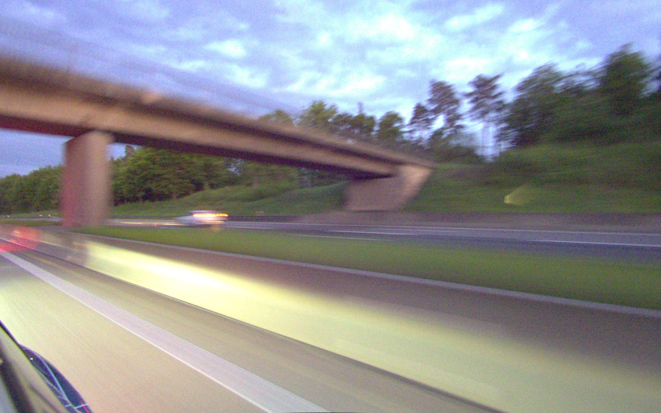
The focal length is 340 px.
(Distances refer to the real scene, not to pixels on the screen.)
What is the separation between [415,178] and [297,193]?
65.9 ft

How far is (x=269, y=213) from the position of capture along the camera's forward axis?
44.2 m

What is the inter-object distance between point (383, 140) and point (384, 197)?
237 inches

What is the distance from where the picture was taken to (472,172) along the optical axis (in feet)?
108

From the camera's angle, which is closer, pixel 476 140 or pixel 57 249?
pixel 57 249

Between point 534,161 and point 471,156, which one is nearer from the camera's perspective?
point 534,161

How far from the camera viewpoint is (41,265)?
9308 mm

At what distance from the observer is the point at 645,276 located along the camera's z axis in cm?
255

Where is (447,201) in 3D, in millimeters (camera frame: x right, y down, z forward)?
(10319, -285, 28962)

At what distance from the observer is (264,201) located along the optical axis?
161 feet

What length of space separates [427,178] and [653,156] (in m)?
16.5

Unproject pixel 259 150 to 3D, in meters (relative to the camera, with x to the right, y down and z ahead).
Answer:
(-3.97, -3.18, 20.64)

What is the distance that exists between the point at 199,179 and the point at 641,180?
6980cm

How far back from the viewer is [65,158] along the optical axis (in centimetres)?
1626

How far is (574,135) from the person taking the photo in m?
36.2

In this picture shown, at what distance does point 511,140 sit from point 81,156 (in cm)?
7051

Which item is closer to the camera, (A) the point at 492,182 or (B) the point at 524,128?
(A) the point at 492,182

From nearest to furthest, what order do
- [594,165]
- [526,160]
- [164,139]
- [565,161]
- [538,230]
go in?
[164,139]
[538,230]
[594,165]
[565,161]
[526,160]

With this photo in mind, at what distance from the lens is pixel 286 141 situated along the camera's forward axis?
21.7 meters

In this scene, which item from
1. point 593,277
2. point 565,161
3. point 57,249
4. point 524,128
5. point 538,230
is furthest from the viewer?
point 524,128

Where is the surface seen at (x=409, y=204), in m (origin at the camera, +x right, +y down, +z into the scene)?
(7.56, -0.09, 30.71)

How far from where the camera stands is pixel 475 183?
100 feet

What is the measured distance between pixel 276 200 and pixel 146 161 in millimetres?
39847
